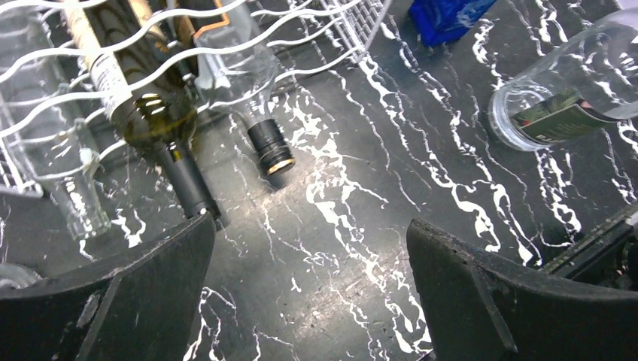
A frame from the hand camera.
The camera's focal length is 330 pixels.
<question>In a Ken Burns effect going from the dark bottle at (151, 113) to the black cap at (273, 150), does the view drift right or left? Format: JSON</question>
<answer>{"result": "right"}</answer>
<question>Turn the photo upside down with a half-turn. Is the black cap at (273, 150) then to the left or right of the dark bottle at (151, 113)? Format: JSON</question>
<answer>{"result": "left"}</answer>
